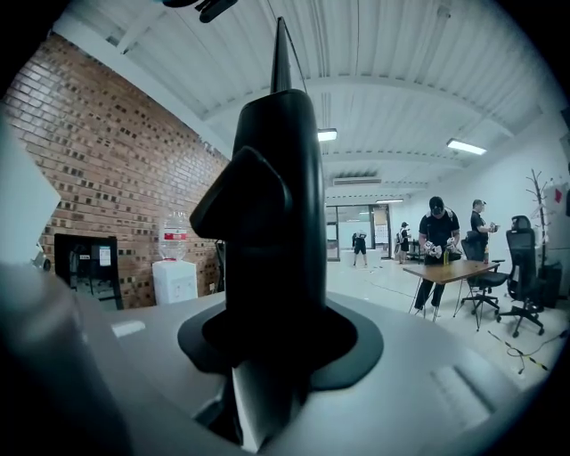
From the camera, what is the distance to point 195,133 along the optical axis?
125.1cm

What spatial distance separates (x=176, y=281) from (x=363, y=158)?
325.7 cm

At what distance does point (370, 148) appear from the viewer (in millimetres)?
2101

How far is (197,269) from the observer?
1.343m

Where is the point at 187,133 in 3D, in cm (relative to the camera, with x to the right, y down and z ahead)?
(-108.8, -103.0, 114.0)

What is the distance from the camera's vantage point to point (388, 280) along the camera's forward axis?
2.312 metres

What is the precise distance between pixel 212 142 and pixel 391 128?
8.972 ft

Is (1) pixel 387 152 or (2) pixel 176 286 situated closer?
(2) pixel 176 286

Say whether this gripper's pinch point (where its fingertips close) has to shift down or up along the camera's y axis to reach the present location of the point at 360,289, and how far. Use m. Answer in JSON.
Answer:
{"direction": "down", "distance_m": 1.132}

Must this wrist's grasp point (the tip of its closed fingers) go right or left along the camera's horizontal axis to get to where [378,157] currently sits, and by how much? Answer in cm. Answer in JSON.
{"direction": "right", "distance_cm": 185.9}

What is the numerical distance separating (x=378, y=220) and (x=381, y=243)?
0.917 metres

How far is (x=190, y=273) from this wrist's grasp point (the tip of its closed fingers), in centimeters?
115.0

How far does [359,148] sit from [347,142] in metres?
0.322

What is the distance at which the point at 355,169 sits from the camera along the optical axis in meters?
2.913

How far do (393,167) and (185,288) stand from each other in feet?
14.148

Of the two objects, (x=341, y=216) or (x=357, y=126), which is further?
(x=341, y=216)

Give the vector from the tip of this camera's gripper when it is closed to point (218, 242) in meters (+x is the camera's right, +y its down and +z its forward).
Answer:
(-0.776, 0.165, 1.398)

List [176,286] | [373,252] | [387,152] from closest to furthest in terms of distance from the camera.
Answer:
[176,286] → [387,152] → [373,252]

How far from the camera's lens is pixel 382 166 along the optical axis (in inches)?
103.30

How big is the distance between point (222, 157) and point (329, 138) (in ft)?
4.999

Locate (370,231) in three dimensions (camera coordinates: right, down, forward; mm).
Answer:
(3252, 249, 4509)

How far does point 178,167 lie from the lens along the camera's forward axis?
1110mm

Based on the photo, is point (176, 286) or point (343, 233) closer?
point (176, 286)

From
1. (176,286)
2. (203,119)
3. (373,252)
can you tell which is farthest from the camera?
(373,252)

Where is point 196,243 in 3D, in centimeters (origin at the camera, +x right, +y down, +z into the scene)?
(-99.8, 21.8, 136.1)

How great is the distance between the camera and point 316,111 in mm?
1480

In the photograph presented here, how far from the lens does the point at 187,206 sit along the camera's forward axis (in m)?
1.254
